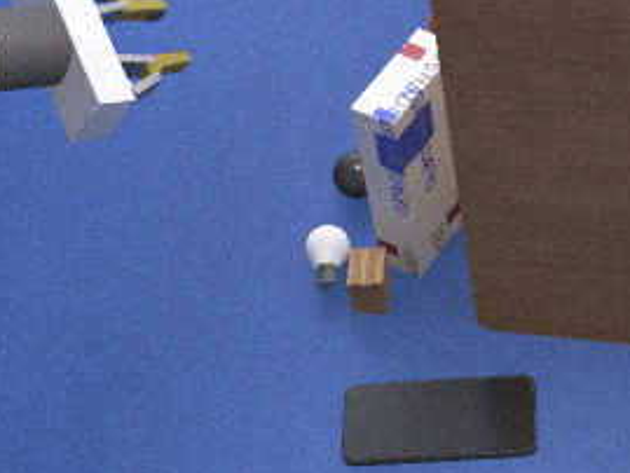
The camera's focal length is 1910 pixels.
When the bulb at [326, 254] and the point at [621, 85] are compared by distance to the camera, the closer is the point at [621, 85].
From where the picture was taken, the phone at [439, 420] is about 1.42 meters away.
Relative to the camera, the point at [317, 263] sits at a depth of 1.51 meters.
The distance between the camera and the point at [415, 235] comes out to 1.48 meters.
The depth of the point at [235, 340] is 1.51 meters.
